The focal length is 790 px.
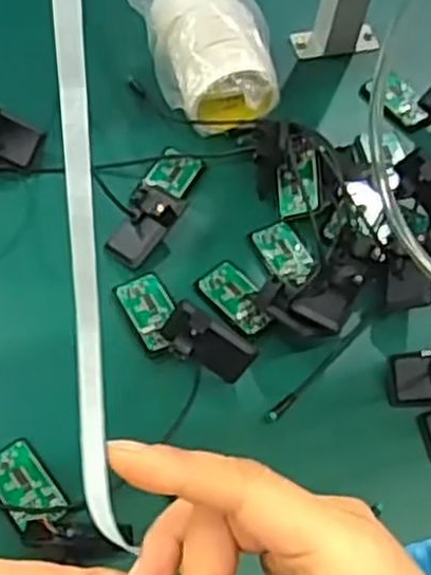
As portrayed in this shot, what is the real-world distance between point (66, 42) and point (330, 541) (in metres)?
0.199

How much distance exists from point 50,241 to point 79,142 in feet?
1.436

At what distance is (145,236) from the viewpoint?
76.5 cm

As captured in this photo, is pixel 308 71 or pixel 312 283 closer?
pixel 312 283

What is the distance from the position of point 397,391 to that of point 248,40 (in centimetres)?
37.6

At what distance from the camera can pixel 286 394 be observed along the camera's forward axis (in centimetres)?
70.1

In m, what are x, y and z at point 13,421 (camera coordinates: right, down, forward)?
(-0.173, 0.114, 0.669)

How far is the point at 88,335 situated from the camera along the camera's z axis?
376 mm

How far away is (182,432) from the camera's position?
0.682m

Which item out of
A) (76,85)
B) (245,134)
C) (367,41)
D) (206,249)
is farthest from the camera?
(367,41)

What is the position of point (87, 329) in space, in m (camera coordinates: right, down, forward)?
(-0.061, 0.020, 0.375)

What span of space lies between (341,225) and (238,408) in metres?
0.208

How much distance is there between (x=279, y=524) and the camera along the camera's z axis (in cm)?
23.4

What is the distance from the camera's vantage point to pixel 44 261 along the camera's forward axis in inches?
29.15

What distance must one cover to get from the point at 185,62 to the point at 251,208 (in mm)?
159

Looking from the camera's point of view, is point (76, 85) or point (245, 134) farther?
point (245, 134)

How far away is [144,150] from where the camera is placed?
0.854 meters

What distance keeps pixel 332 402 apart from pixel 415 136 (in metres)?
0.349

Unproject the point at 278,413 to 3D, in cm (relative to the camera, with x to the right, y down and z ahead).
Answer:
(5.5, 11.1, 69.0)

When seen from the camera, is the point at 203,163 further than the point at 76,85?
Yes

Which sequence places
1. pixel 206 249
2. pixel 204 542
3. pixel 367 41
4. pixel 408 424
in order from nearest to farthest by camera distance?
pixel 204 542 < pixel 408 424 < pixel 206 249 < pixel 367 41

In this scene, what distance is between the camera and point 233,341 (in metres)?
0.679

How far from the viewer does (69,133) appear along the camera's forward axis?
1.055 feet
